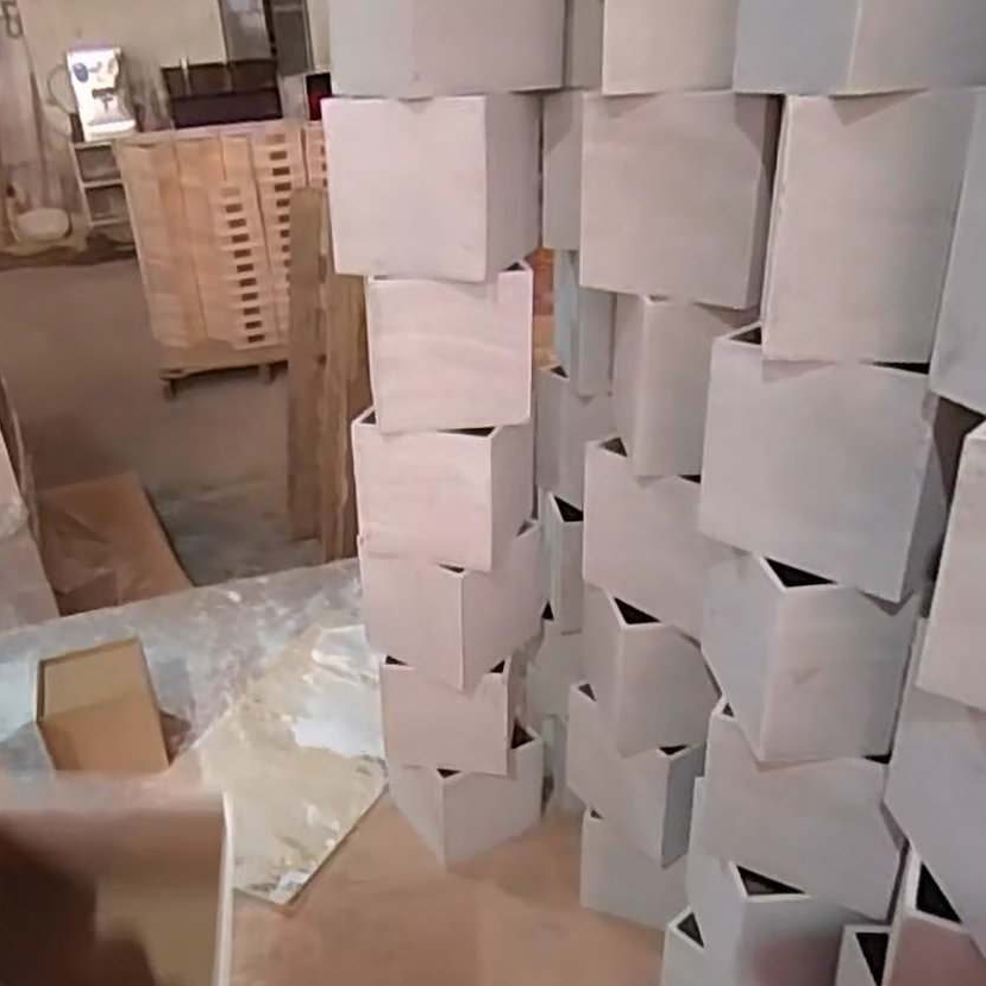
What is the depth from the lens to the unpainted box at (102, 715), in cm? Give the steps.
Opposite edges: (108, 643), (107, 775)
Physical size parallel to the image plane ≈ 14.5 cm
Size in pixels = sqrt((108 - 107)^2 + (775 - 643)^2) = 132 px
Focal length ≈ 920 px
Distance = focal length * physical size / size in pixels = 920 * 14.5 / 132 = 101.1 cm
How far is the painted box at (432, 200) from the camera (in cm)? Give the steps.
Opposite edges: (327, 189), (539, 189)
Physical size parallel to the image plane ≈ 14.6 cm
Size in pixels = 539 - 327 = 212 px
Distance = focal length * physical size / size in pixels = 920 * 14.6 / 212 = 63.4 cm
